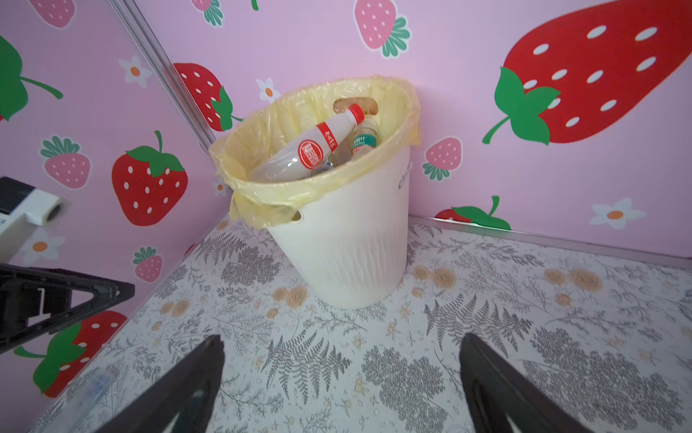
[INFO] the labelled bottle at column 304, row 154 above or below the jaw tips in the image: above
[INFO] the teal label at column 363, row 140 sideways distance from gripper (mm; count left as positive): -40
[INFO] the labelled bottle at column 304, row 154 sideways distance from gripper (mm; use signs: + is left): 52
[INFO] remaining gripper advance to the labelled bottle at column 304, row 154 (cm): 29.7
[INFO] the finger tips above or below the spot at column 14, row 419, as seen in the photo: above
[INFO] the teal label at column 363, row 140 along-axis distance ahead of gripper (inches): 13.3
